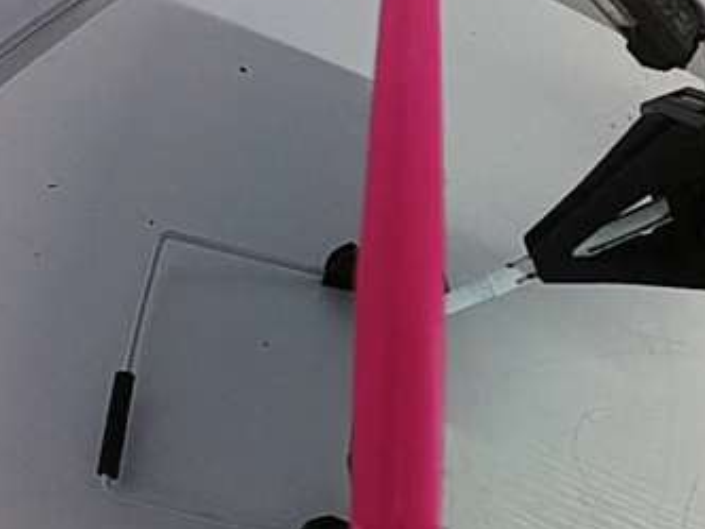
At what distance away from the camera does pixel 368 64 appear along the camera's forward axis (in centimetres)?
55.1

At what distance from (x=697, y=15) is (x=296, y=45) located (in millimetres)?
366

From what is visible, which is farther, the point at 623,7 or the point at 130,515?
the point at 130,515

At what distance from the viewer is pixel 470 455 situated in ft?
1.227

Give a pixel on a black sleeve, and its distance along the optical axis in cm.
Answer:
[115,423], 34.3 cm

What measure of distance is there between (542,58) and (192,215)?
0.349 meters

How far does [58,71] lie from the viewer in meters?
0.491

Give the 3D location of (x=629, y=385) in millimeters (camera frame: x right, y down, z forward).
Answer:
(170, 74, 419)

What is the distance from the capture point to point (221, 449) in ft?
1.157

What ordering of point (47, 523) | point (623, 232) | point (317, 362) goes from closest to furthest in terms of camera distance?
1. point (623, 232)
2. point (47, 523)
3. point (317, 362)

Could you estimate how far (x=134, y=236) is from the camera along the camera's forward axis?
41.8 centimetres

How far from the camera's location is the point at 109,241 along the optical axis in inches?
16.28

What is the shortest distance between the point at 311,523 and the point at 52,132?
30.5 cm

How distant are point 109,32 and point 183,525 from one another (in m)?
0.378

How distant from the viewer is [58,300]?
38.4cm

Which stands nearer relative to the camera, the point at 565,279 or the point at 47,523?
the point at 565,279

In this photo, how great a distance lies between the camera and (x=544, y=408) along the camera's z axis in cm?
39.8

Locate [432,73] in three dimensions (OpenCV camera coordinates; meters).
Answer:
(0.007, -0.018, 0.067)
